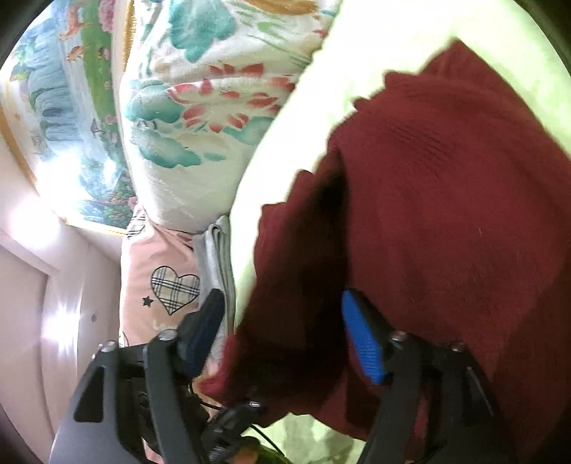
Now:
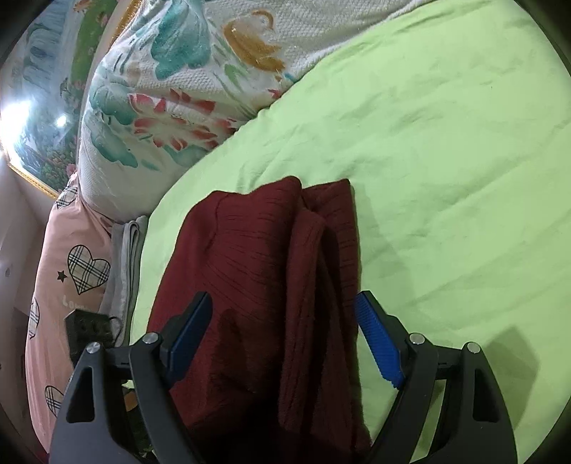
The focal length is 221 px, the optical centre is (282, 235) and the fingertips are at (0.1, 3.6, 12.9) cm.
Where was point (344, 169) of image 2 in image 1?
[444, 38]
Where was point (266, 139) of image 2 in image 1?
[335, 75]
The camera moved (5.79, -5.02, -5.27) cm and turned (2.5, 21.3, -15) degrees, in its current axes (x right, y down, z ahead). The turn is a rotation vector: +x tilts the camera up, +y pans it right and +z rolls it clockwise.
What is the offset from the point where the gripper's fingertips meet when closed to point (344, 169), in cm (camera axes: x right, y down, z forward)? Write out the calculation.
In image 1: (444, 38)
Lens distortion: too large to triangulate
Depth by eye ≈ 17.0 cm
Right of the camera ≈ 5.0 cm
Down from the camera ≈ -5.4 cm
Offset = (right, down, depth) − fingertips = (5.0, -5.4, 17.0) − (0.1, 3.6, 12.9) = (4.9, -9.0, 4.1) cm
Is that point where the fingertips would close? no
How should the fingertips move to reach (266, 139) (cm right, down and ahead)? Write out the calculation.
In image 1: (335, 75)
Lens distortion: too large to triangulate
Depth by eye ≈ 27.5 cm
Right of the camera ≈ -2.1 cm
Down from the camera ≈ -12.8 cm
Offset = (right, down, depth) − fingertips = (-2.1, -12.8, 27.5) − (0.1, 3.6, 12.9) = (-2.2, -16.4, 14.6) cm
Is that point where the fingertips would close? no
